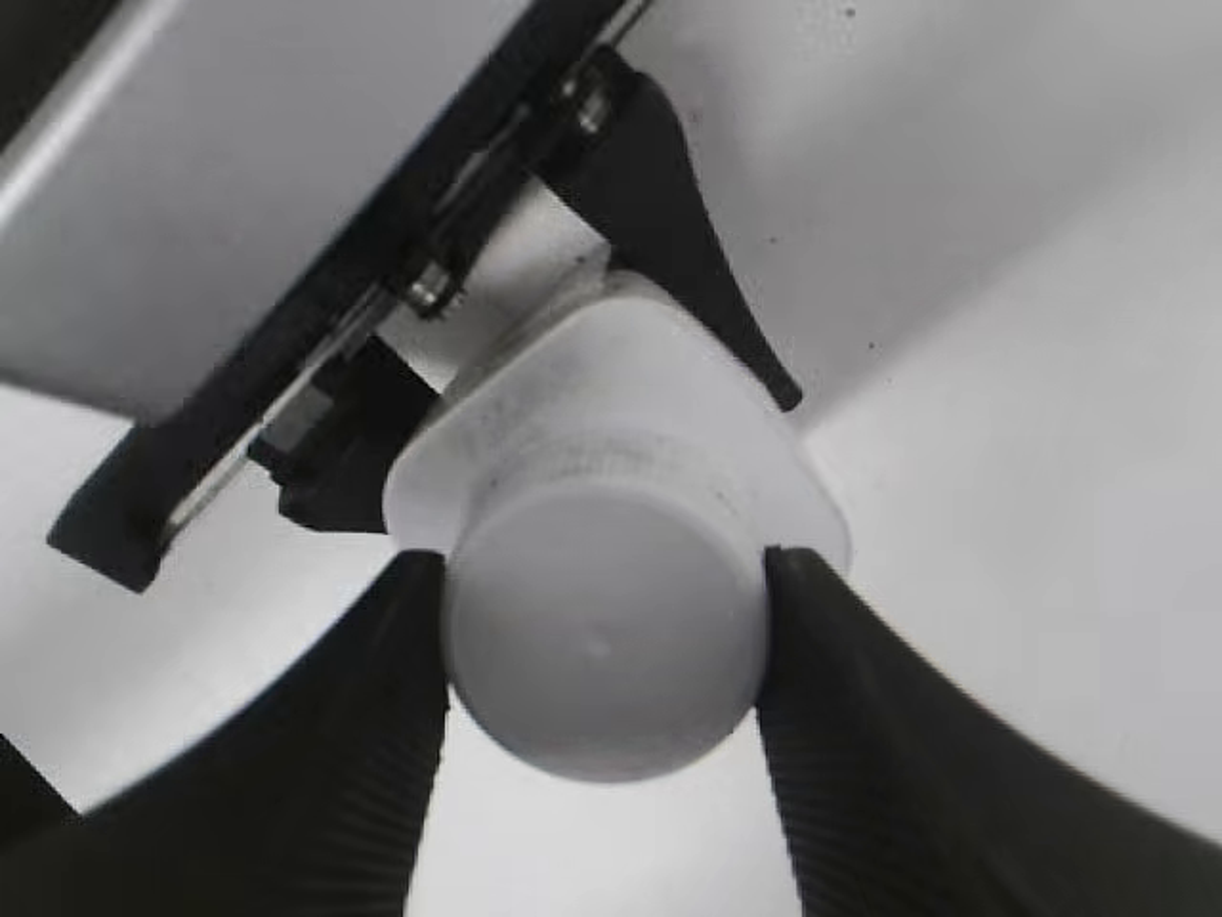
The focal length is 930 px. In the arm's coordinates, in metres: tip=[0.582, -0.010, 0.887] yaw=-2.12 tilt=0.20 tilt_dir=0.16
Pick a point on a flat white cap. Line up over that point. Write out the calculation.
Flat white cap: at (602, 652)
Going straight down, the gripper lands at: (606, 621)
Error right in the picture ≈ 0.002 m
Error up in the picture ≈ 0.005 m (measured parallel to the ground, though from here the point appears below the landing spot)
Picture right, in the arm's axes = (cos(yaw), sin(yaw)) = (cos(-2.12), sin(-2.12)) = (-0.522, -0.853)
Picture up, in the arm's axes = (-sin(yaw), cos(yaw)) = (0.853, -0.522)
Move = error right × picture right + error up × picture up = 0.002 × (-0.522, -0.853) + 0.005 × (0.853, -0.522) = (0.003, -0.004) m
Target = tip + move = (0.582, -0.010) + (0.003, -0.004) = (0.585, -0.014) m
Length of the move = √(0.003² + (-0.004)²) = 0.005 m
Lined up already (within 0.02 m)? 0.005 < 0.02, so yes
